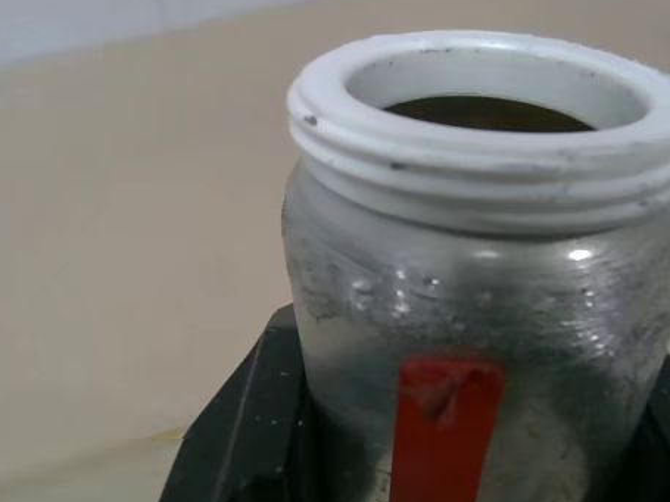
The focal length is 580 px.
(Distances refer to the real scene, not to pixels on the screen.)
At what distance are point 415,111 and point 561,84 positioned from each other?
1.7 centimetres

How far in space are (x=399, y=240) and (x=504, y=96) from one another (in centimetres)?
2.6

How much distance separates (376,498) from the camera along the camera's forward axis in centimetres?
6.5

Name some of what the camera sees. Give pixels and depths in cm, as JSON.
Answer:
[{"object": "uncapped jar", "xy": [483, 289], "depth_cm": 5.2}]

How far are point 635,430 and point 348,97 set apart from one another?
0.158 ft

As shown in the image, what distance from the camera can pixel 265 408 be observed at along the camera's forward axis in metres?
0.065

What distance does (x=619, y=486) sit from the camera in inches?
2.52

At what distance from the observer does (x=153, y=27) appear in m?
0.535

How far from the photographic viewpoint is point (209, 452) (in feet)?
0.199

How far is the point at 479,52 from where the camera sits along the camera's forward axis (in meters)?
0.067

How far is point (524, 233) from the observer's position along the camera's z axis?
51mm

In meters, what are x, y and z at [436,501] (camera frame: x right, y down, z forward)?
(0.011, 0.027, 0.060)

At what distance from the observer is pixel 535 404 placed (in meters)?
0.054

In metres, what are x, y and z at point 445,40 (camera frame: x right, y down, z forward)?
(0.013, -0.024, 0.067)

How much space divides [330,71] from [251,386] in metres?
0.037
